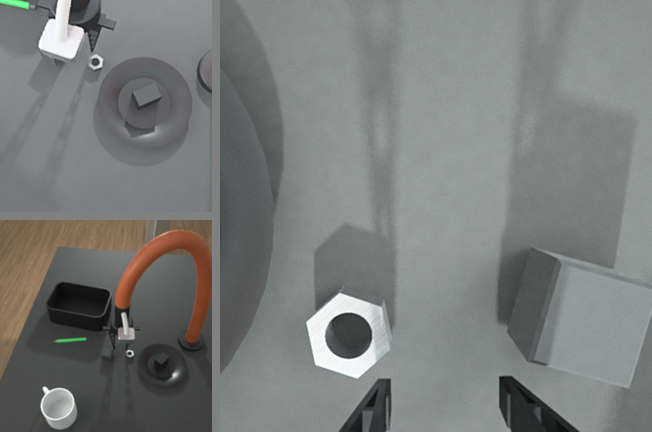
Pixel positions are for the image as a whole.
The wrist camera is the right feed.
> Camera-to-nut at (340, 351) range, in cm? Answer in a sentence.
Seen from the camera, the nut at (340, 351) lies at a depth of 15.9cm.
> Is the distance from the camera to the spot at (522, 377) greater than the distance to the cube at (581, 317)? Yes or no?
yes
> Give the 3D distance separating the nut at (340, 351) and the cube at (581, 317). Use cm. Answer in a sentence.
Taking depth into account, the nut at (340, 351) and the cube at (581, 317) are 8.2cm apart.
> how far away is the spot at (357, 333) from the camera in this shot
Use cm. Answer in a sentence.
In this image, the depth of the spot at (357, 333) is roughly 16.8cm.
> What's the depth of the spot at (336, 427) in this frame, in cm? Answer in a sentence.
From where the picture was taken, the spot at (336, 427) is about 16.9cm away.
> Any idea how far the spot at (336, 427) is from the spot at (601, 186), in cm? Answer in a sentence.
The real-world distance between the spot at (336, 427) and the spot at (601, 186) is approximately 13.2cm.
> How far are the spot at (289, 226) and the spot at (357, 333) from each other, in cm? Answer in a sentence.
Measured point to point, the spot at (289, 226) and the spot at (357, 333) are 4.6cm apart.
